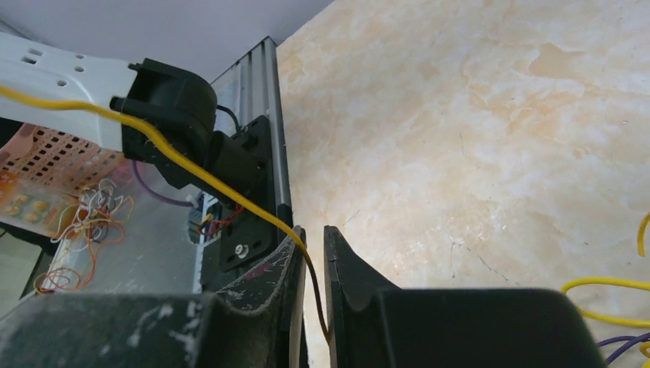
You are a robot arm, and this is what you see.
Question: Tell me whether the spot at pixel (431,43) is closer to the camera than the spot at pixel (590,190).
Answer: nope

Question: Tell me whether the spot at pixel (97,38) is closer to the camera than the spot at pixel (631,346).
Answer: nope

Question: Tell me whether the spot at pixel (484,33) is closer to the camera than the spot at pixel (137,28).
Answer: yep

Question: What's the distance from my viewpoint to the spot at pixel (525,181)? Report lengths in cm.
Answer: I'd estimate 20.9 centimetres.

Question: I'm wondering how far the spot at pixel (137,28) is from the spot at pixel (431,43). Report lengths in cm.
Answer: Approximately 46.6 centimetres.

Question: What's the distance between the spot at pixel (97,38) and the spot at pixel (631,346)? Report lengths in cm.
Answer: Around 70.1 centimetres.

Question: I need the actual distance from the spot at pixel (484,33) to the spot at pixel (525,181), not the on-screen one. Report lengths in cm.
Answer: Looks like 15.2 centimetres.

